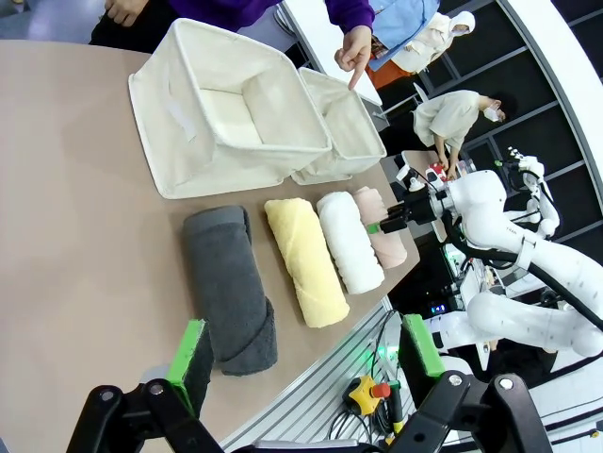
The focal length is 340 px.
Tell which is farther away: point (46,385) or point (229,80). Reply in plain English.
Between point (46,385) and point (229,80), the object deeper in the scene is point (229,80).
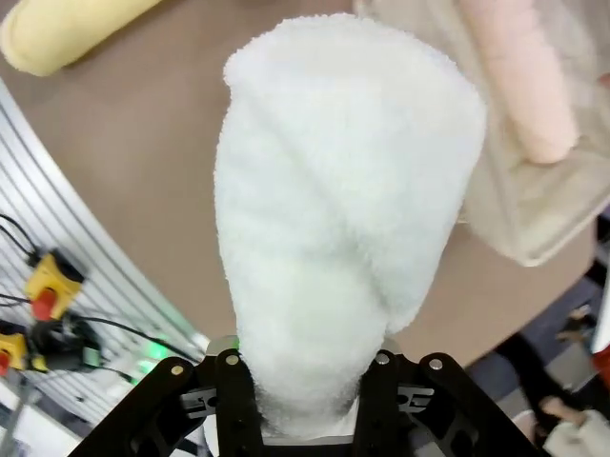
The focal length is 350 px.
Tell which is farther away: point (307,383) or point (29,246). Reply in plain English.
Between point (307,383) and point (29,246), the object deeper in the scene is point (29,246).
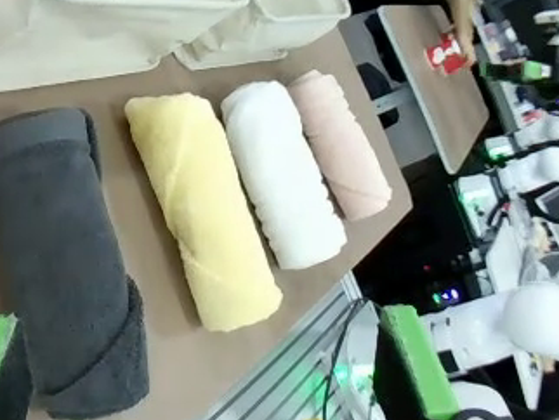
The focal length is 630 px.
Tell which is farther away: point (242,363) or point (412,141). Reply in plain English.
Between point (242,363) and point (412,141), the object deeper in the scene is point (412,141).
